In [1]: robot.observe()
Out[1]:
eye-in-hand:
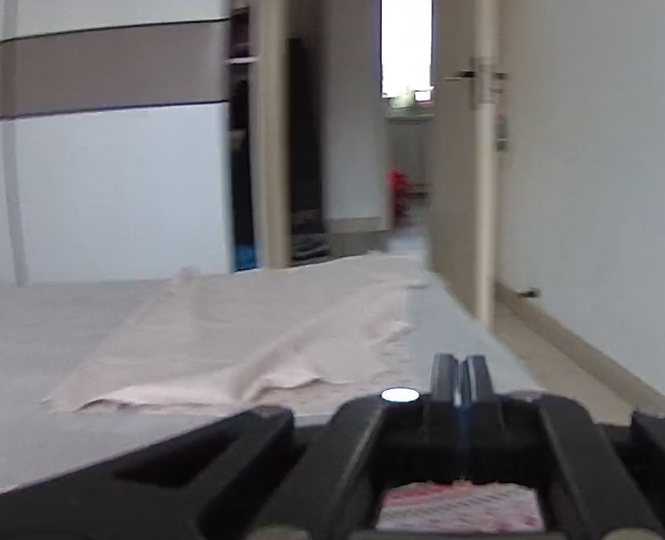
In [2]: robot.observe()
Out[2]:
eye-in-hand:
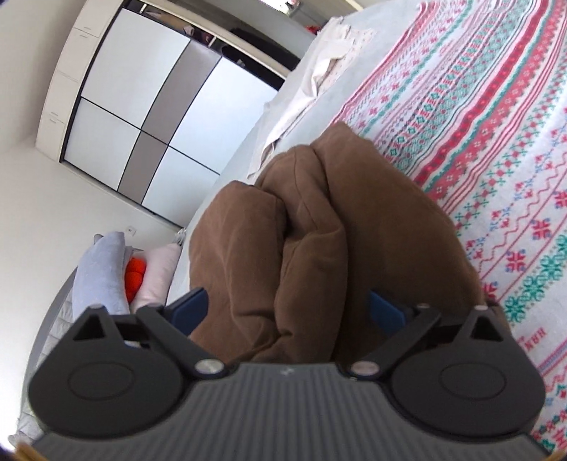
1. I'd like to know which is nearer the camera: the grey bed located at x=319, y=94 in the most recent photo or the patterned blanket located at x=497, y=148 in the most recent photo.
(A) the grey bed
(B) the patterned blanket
(B) the patterned blanket
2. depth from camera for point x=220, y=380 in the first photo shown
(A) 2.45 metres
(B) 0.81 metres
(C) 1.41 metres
(B) 0.81 metres
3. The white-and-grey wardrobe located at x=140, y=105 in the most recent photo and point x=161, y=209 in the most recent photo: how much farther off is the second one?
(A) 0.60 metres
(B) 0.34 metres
(A) 0.60 metres
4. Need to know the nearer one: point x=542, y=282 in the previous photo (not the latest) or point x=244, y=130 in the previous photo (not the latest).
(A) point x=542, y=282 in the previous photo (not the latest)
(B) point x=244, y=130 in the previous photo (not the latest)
(A) point x=542, y=282 in the previous photo (not the latest)
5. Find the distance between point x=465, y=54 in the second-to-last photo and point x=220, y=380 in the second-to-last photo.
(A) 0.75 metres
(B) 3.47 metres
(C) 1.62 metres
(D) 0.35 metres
(C) 1.62 metres
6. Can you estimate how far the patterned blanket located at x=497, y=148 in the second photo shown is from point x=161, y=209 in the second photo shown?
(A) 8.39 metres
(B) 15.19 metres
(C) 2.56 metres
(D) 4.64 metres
(C) 2.56 metres
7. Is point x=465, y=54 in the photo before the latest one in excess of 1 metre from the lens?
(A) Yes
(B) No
(A) Yes
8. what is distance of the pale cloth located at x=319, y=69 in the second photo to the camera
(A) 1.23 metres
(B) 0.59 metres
(B) 0.59 metres
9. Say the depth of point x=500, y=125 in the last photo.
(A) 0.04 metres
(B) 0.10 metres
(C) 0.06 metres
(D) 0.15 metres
(D) 0.15 metres
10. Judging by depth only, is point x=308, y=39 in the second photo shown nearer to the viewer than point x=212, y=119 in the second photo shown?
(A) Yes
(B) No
(B) No
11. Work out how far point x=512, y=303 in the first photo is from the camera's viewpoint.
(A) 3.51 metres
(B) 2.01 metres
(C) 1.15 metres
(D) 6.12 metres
(B) 2.01 metres
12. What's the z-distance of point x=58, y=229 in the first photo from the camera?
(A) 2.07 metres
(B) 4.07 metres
(A) 2.07 metres
